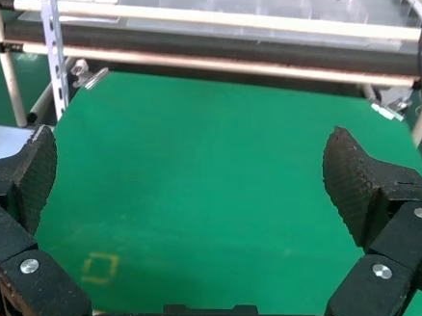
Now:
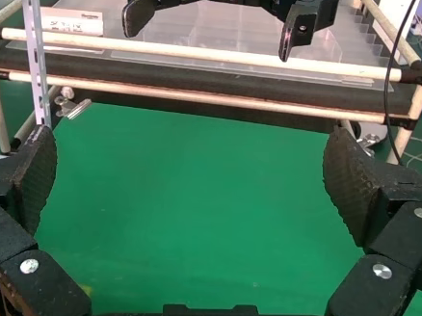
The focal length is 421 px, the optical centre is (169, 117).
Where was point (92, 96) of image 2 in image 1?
[109, 66]
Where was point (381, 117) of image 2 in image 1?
[410, 80]
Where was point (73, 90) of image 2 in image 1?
[88, 62]
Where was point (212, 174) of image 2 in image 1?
[237, 142]
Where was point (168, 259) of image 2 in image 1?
[196, 228]
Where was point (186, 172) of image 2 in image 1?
[210, 140]
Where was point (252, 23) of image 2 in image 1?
out of view
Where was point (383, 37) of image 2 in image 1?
out of view
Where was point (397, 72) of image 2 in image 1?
out of view
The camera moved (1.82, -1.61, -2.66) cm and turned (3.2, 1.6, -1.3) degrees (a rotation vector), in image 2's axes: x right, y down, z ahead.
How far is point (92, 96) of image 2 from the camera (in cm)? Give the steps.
Same point in image 1: (109, 66)
Lens distortion: small
Without the rotation = (109, 66) rotated by (-3.2, -1.6, 1.3) degrees = (98, 88)
Disparity in y = 88 - 96 = -8 px, too small to triangulate
Depth by eye: about 106.4 cm
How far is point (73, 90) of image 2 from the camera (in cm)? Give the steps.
Same point in image 1: (88, 62)
Lens distortion: small
Without the rotation = (88, 62) rotated by (-3.2, -1.6, 1.3) degrees = (77, 84)
Disparity in y = 84 - 90 = -6 px, too small to triangulate
Depth by eye: about 107.6 cm
